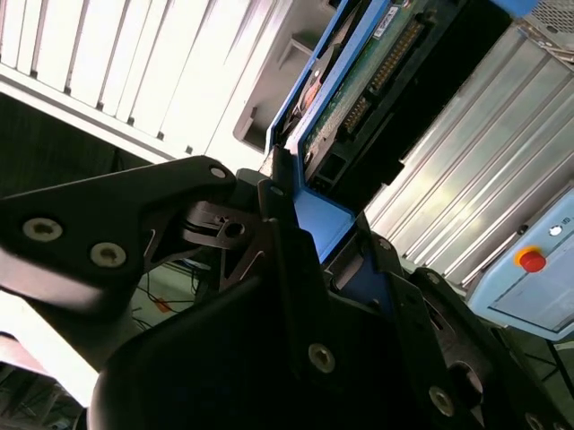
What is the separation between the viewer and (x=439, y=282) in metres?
0.121

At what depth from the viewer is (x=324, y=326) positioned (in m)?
0.074

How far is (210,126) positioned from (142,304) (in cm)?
132.3

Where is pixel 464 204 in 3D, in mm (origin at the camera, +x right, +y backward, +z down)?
(253, -502, -11)

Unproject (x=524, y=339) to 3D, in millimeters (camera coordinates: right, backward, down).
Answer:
(1133, -1669, 606)

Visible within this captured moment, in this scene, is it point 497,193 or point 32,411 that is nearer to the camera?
point 497,193

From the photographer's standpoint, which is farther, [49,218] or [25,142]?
[25,142]

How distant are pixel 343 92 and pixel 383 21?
0.027 meters

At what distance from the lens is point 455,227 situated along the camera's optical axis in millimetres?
522

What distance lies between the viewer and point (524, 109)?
0.430 metres

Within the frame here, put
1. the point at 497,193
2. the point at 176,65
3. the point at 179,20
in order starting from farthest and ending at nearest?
1. the point at 497,193
2. the point at 176,65
3. the point at 179,20

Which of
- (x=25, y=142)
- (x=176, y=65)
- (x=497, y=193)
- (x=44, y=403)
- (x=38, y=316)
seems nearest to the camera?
(x=38, y=316)

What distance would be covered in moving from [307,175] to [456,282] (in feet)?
1.747

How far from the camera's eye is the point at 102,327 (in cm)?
6.8

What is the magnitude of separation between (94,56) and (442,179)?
1.517 feet

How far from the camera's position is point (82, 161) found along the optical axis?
1366 mm

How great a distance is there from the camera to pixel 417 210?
1.666 ft

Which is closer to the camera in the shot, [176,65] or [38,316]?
[38,316]

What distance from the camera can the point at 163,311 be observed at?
1.568 meters

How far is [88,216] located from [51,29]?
440 millimetres

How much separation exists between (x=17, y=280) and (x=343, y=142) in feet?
0.322

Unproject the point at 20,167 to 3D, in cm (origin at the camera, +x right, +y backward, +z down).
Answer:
(-105.1, -138.9, -18.1)

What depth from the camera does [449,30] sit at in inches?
4.02
